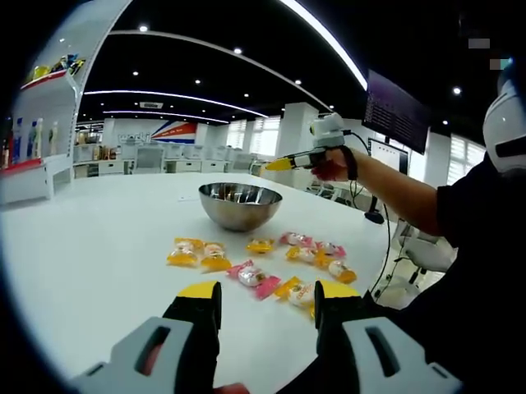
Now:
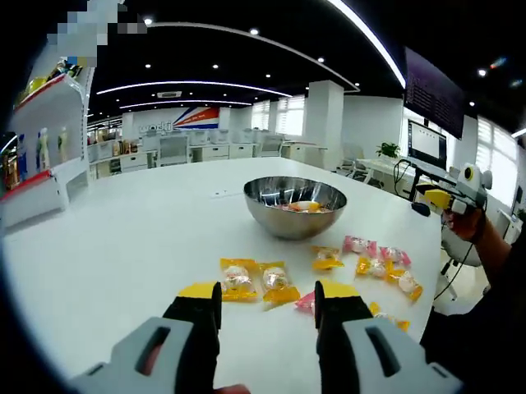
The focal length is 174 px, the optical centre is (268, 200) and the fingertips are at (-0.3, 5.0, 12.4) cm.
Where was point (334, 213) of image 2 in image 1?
[270, 207]
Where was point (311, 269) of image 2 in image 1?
[247, 252]
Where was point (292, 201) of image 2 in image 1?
[239, 201]
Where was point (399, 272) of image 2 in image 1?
[330, 260]
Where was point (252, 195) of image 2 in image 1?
[205, 193]
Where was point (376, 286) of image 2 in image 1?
[305, 269]
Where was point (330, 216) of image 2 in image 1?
[266, 209]
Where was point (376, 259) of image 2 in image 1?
[306, 248]
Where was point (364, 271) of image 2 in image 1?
[293, 255]
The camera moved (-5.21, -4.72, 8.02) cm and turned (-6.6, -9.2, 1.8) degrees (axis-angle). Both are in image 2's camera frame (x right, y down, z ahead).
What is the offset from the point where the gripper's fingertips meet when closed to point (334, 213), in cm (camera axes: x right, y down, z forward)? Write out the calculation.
Same point in image 1: (270, 207)
Lens distortion: too large to triangulate
Depth by eye: about 25.6 cm
Right of the camera: about 10.3 cm
Down from the camera: about 2.2 cm
Offset = (right, down, depth) - fingertips = (10.3, 2.2, 25.6) - (-0.3, 5.0, 12.4) = (10.6, -2.8, 13.2) cm
Between the fingers? no
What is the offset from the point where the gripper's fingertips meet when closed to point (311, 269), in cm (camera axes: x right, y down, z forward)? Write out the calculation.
Same point in image 1: (247, 252)
Lens distortion: too large to triangulate
Depth by eye: about 25.3 cm
Right of the camera: about 6.9 cm
Down from the camera: about 11.0 cm
Offset = (right, down, depth) - fingertips = (6.9, 11.0, 25.3) - (-0.3, 5.0, 12.4) = (7.2, 6.0, 12.9) cm
Between the fingers? no
